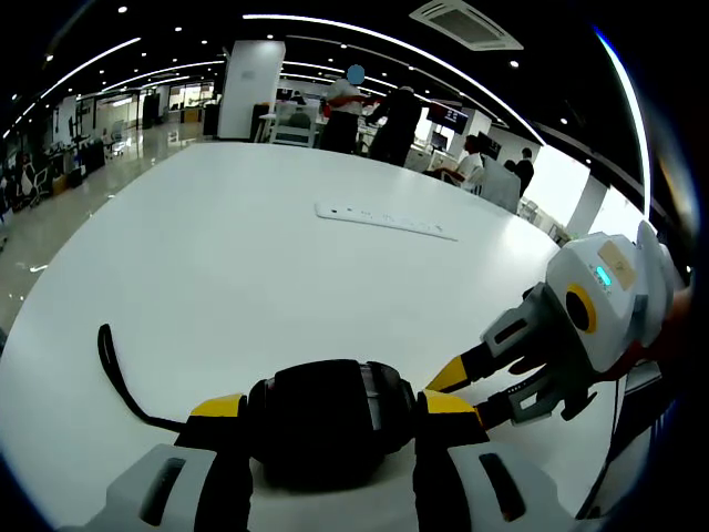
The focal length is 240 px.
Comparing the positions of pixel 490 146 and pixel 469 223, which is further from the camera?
pixel 490 146

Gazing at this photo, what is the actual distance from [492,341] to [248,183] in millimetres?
459

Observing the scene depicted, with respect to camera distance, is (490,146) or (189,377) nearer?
(189,377)

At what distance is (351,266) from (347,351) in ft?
0.394

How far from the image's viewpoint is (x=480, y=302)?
301 mm

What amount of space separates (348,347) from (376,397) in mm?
116

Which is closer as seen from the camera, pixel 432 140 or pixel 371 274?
pixel 371 274

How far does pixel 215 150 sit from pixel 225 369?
2.269 feet

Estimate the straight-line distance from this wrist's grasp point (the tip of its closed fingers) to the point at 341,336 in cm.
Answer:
9.1

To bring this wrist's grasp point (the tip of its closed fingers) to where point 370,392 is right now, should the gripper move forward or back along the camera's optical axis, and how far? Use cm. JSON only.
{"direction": "back", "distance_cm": 3.2}

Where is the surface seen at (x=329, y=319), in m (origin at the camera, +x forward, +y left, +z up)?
(0.216, 0.011, -0.037)

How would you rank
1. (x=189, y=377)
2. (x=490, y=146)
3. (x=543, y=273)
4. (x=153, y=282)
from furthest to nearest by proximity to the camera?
(x=490, y=146) → (x=543, y=273) → (x=153, y=282) → (x=189, y=377)

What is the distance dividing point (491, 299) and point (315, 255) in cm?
27.4

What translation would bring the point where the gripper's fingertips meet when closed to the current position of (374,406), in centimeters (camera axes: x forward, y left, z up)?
(-3.5, -0.9, 1.0)

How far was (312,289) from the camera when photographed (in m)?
0.241

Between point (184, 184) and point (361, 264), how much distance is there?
37.6 centimetres

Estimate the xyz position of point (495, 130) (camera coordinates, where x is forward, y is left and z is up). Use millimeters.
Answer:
(4818, -4579, 4445)

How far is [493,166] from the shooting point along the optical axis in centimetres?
117.1

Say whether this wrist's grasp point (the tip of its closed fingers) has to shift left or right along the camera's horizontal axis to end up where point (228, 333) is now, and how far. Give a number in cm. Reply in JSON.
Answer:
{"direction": "left", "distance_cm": 9.8}

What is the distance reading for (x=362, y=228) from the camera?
1.203 ft

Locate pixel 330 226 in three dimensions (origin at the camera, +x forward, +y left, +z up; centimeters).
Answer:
(34.6, 1.6, 7.9)

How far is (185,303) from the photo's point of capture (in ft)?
0.606

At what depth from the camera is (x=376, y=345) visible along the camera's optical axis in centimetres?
20.7

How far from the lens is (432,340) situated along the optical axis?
226 mm

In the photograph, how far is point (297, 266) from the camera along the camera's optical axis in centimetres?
26.2

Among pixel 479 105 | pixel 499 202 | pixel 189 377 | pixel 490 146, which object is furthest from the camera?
pixel 479 105

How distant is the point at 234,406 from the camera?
0.278 feet
